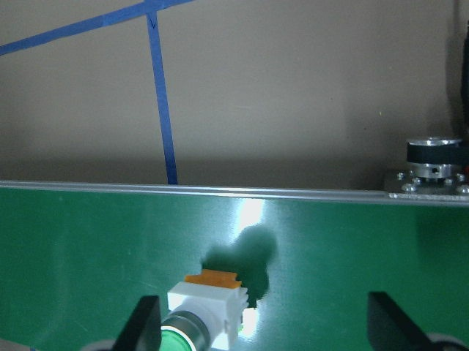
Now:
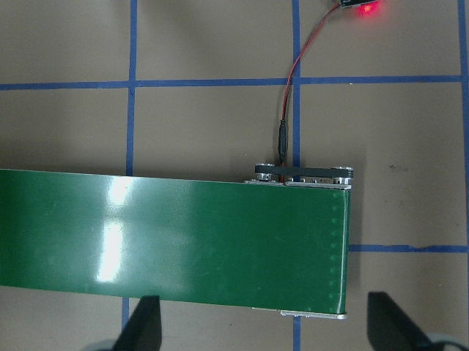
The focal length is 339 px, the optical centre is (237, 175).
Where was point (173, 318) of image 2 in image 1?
out of view
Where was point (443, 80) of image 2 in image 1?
out of view
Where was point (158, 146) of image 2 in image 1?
[209, 115]
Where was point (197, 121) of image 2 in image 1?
[273, 57]
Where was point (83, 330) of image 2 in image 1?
out of view
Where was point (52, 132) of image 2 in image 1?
[60, 111]
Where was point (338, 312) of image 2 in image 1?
out of view
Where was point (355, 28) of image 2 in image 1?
out of view
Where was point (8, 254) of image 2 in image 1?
[20, 306]
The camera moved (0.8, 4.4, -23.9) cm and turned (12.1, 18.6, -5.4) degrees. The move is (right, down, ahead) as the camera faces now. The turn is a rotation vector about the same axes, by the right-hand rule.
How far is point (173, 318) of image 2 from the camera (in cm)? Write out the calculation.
In image 1: out of view, so can't triangulate
Depth ≈ 48.5 cm
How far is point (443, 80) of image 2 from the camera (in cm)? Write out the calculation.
In image 1: out of view, so can't triangulate
Depth ≈ 47.8 cm
